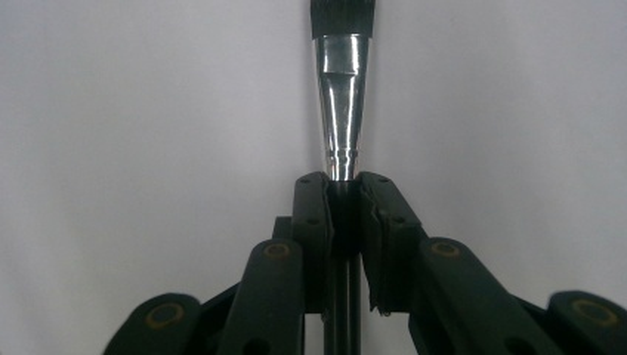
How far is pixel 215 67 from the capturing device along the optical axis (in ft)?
0.365

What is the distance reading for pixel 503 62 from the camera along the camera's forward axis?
11.1cm

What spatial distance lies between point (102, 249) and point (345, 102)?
0.331 ft

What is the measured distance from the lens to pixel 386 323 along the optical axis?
11.0 cm

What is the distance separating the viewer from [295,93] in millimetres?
112

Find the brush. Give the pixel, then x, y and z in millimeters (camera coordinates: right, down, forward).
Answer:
(340, 95), at (7, -21, 84)

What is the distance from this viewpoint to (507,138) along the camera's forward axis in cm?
11.3

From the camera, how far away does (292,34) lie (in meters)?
0.110

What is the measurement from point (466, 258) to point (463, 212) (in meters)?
0.056

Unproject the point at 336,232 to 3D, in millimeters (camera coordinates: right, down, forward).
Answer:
(6, 15, 88)

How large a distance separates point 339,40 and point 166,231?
3.42 inches

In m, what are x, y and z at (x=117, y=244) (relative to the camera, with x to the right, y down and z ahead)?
(-0.071, 0.024, 0.115)

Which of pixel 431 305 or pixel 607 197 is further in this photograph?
pixel 607 197

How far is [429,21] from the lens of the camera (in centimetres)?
11.0

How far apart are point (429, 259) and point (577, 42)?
0.340 feet

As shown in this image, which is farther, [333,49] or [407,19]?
[407,19]

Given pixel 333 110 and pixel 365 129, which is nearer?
pixel 333 110

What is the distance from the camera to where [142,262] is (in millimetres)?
116
